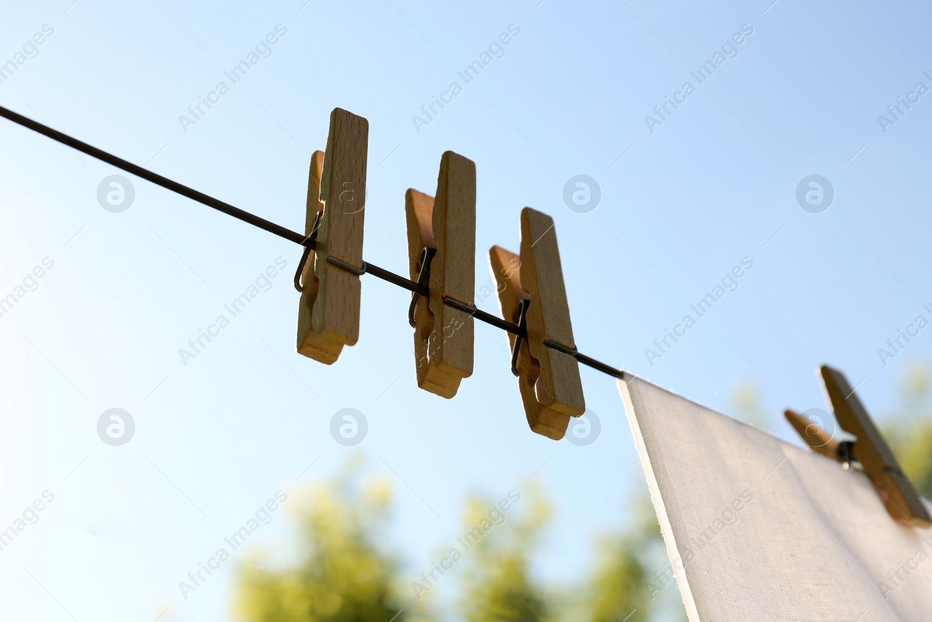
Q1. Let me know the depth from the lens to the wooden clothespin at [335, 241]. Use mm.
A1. I'd say 304mm.

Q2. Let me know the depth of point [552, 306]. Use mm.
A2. I'd say 352mm.

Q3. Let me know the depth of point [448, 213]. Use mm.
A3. I'd say 340mm.

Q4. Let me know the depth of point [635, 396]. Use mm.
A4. I'd say 390mm.

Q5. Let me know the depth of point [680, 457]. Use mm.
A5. I'd say 381mm.

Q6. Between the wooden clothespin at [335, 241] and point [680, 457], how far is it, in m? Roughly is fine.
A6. The distance is about 0.15m.

